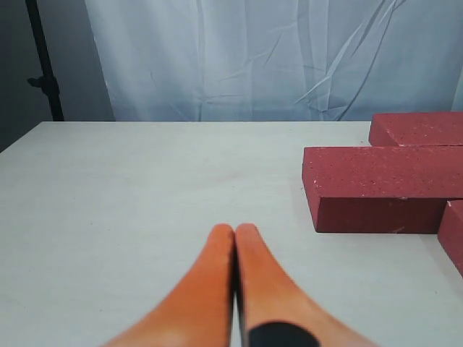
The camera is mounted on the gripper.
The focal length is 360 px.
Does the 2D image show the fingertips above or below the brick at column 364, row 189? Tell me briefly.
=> In the 2D image, the fingertips are below the brick at column 364, row 189.
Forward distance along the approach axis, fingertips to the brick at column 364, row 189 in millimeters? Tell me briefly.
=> 255 millimeters forward.
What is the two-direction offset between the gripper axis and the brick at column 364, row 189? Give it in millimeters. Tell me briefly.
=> You'd move 145 millimeters right and 100 millimeters down.
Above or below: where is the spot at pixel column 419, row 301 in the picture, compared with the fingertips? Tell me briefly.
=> In the picture, the spot at pixel column 419, row 301 is below the fingertips.
